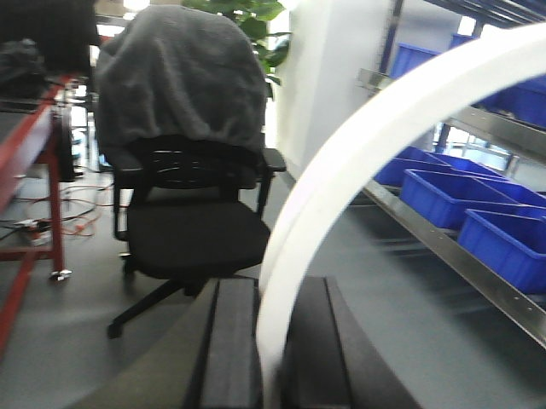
Camera-to-pixel x=392, y=55 range? (in millimetres)

2239 millimetres.

Camera-to-pixel x=166, y=359 range? (in millimetres)

74 millimetres.

Camera-to-pixel x=306, y=337 range? (in millimetres)

82 millimetres.

Camera-to-pixel x=72, y=227 range? (in millimetres)

1980 millimetres.

Camera-to-pixel x=478, y=127 range? (in millimetres)

1579 millimetres.

